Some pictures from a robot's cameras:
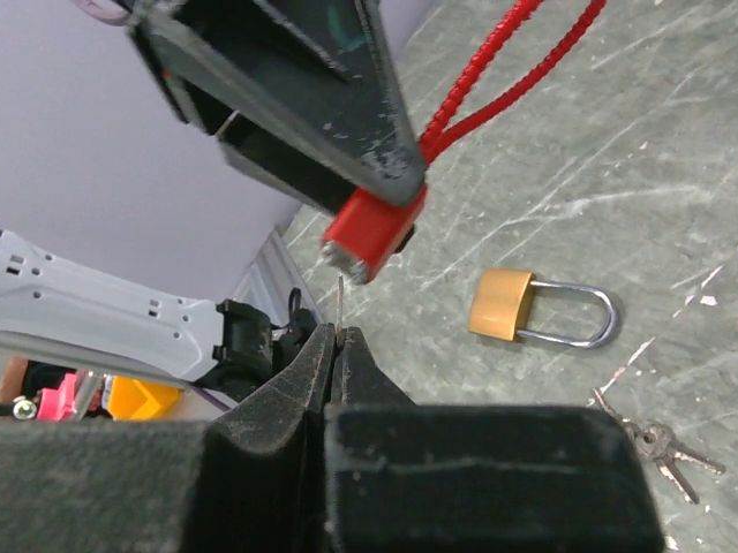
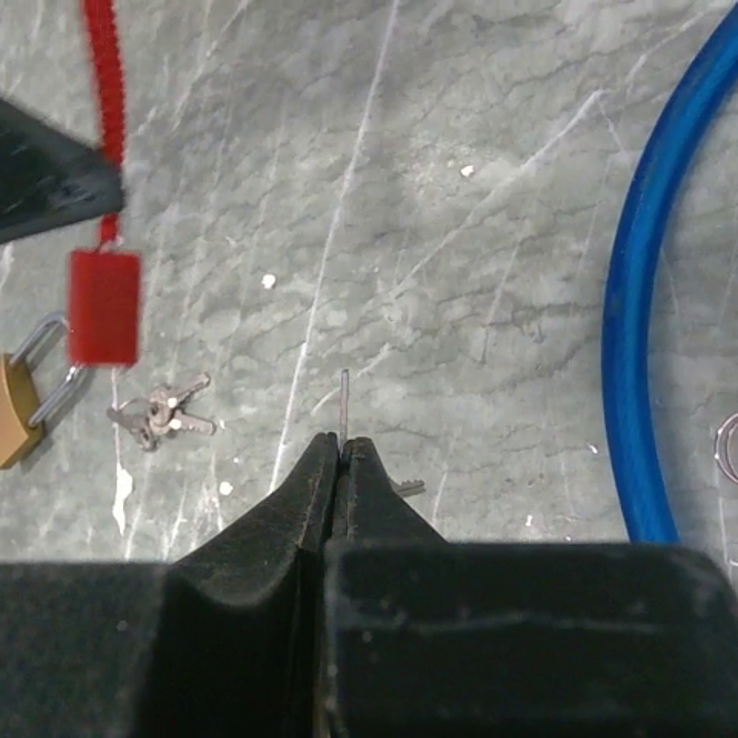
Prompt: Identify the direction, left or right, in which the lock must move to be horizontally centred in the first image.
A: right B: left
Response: B

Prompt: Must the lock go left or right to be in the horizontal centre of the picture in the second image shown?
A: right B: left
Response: A

